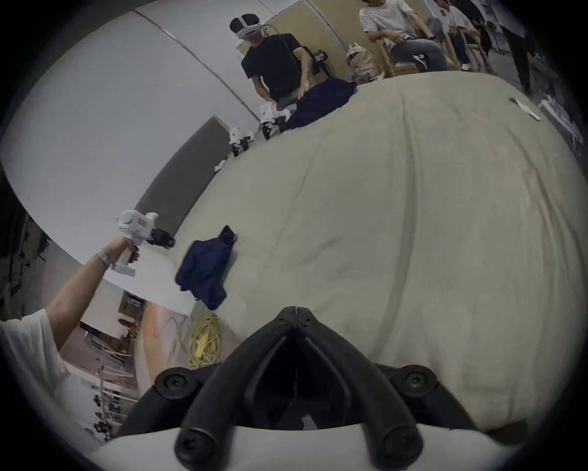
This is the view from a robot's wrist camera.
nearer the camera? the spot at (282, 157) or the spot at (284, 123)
spot at (282, 157)
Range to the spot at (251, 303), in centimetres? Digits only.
33.0
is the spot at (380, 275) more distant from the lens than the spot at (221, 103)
No.
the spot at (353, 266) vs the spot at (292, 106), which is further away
spot at (292, 106)
